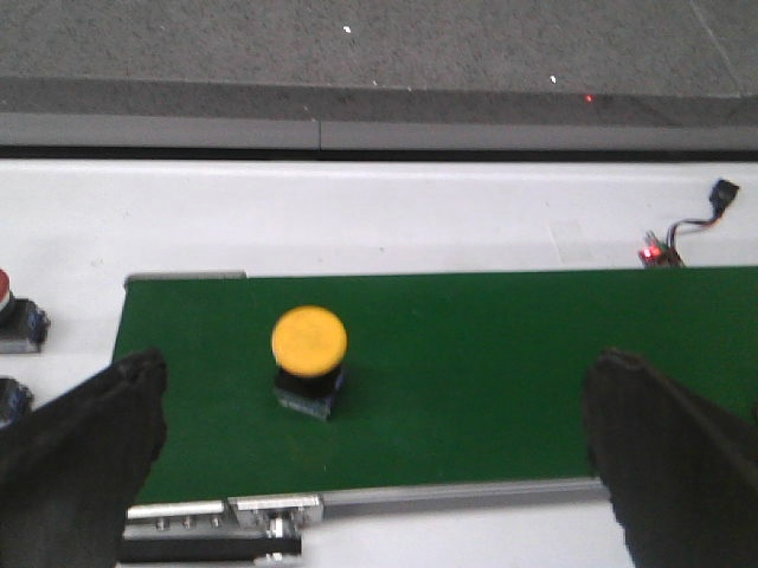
* **the yellow cap seen at (309,337) physical width (mm):** 39
* **the green conveyor belt seen at (467,363) depth estimate (mm):** 374
* **the yellow cap seen at (309,337) observed depth (mm):** 304
